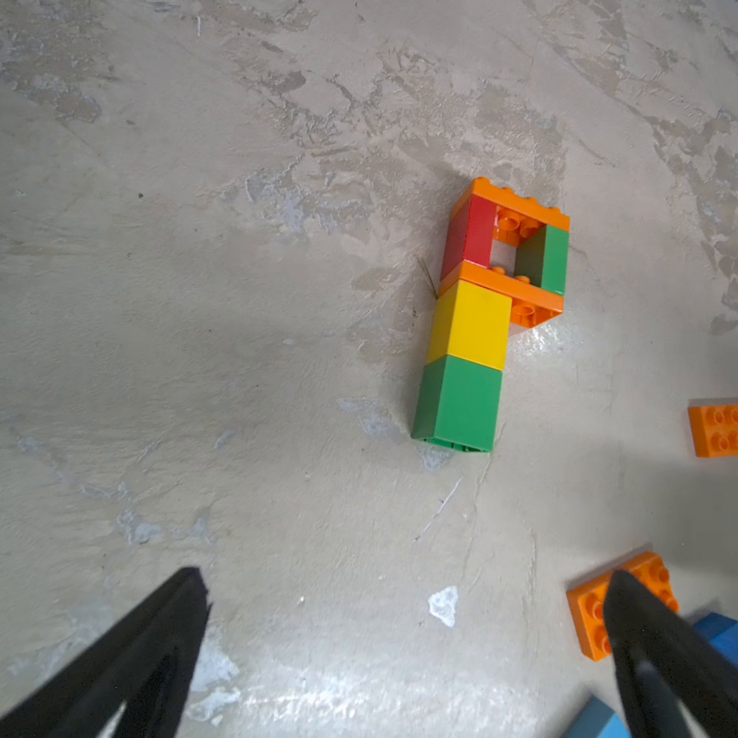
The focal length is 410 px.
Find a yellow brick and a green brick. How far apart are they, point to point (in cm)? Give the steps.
Yellow brick: pixel (470, 324), depth ≈ 20.9 cm
Green brick: pixel (462, 385), depth ≈ 20.1 cm
Offset across the image ≈ 2.9 cm
Depth offset = 20.9 - 20.1 = 0.8 cm
Straight-line distance = √(offset across the image² + depth offset²) = √(2.9² + 0.8²) = 3.0 cm
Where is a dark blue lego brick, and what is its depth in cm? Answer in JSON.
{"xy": [716, 626], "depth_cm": 24.6}
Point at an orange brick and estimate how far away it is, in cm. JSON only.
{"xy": [732, 428], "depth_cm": 27.9}
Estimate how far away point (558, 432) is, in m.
0.25
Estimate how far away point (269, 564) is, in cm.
18.9
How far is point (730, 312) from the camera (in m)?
0.32
